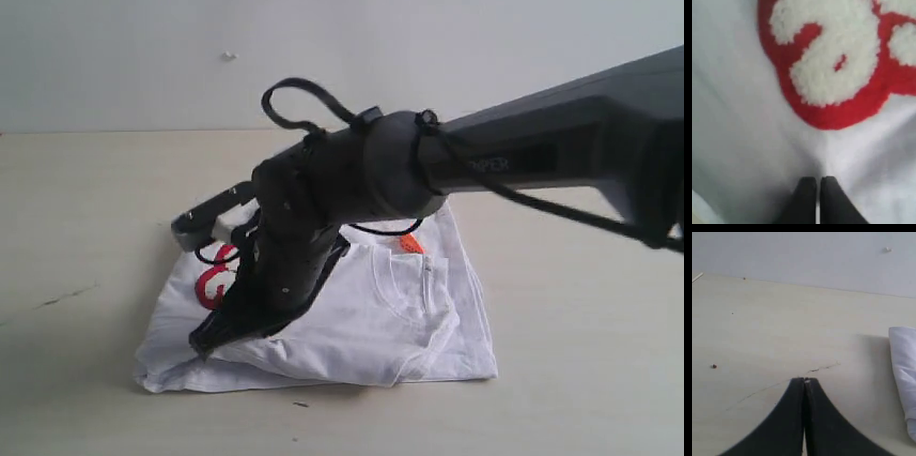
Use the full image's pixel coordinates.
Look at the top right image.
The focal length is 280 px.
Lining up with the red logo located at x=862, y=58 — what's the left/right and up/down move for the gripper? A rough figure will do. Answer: 16 mm to the right and 59 mm up
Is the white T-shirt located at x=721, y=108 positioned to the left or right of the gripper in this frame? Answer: Left
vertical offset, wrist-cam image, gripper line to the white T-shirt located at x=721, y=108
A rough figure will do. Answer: 39 mm up
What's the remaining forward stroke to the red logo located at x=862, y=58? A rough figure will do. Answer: 6 mm
